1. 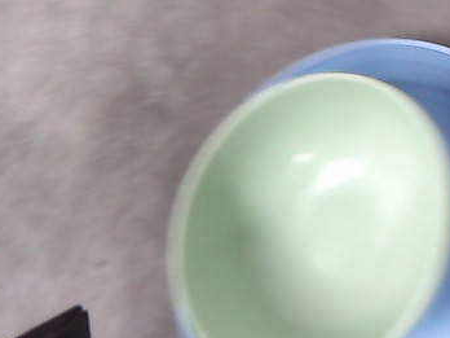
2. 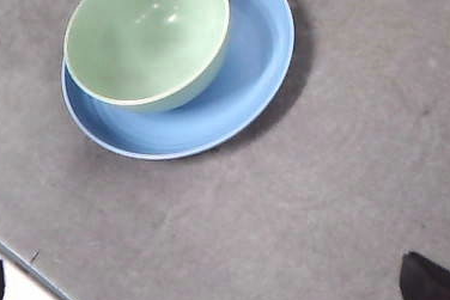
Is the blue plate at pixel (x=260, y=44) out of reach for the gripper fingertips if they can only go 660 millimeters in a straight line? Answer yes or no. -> no
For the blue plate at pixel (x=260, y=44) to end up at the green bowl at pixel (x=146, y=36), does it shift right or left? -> left
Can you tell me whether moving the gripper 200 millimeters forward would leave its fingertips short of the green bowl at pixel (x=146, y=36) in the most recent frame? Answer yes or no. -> yes
